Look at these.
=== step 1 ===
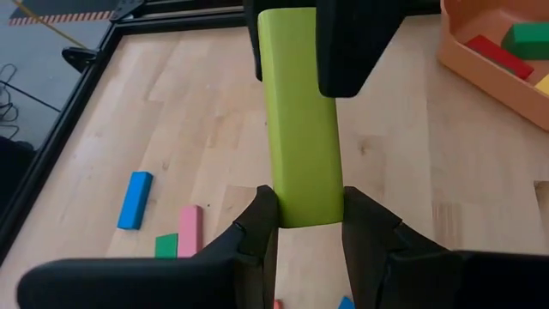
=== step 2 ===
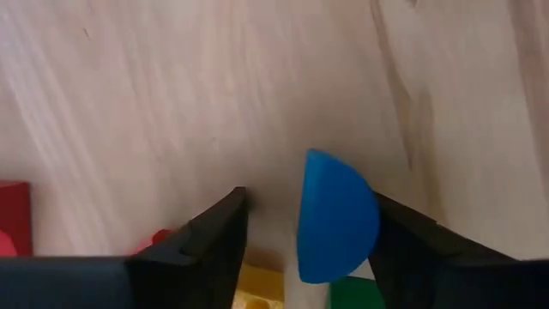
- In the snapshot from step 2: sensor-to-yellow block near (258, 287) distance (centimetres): 9.5
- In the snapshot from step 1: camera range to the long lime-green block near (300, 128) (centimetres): 9.6
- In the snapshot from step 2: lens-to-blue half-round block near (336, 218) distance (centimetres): 8.0
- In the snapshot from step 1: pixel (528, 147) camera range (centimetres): 29.5
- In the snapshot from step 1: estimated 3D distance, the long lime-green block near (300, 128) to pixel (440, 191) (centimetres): 26.4
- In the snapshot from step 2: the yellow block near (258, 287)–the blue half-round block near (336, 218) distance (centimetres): 3.9
